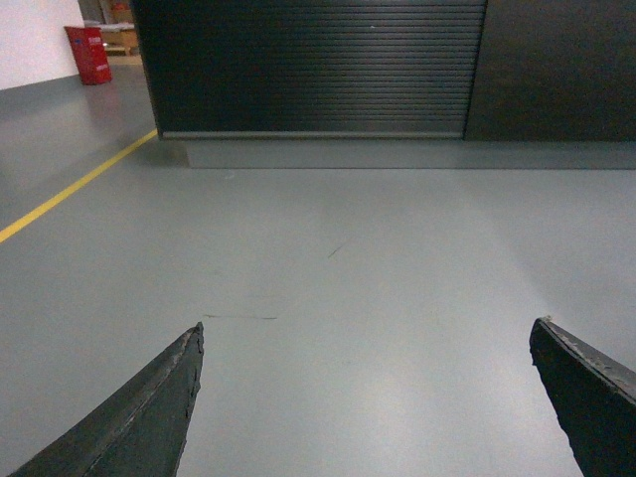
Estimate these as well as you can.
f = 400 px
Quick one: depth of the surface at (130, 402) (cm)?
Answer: Approximately 7.4 centimetres.
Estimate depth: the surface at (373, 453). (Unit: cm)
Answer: Maybe 68.4 centimetres.
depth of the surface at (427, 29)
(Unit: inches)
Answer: It's 56.9 inches away.
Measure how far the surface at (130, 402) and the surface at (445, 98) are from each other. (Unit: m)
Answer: I'd say 1.699 metres.
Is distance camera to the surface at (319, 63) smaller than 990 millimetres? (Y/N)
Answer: N
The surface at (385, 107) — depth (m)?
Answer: It's 1.604 metres away.
